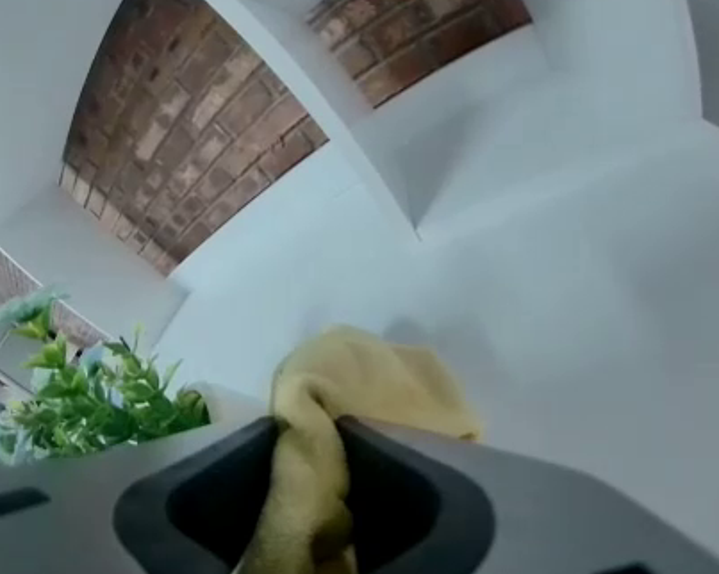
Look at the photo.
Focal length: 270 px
> Is the point at (90,330) located more distant from the camera compared to the yellow cloth at (322,492)? Answer yes or no.
yes
> Given 5.2 cm, is the point at (539,418) nearer the camera than that? Answer yes or no.
no
> The point at (170,79) vs the point at (516,262), which is nearer the lens?
point at (516,262)
> From where this photo was taken, how far away is the point at (516,332) (centimeters)?
16.0
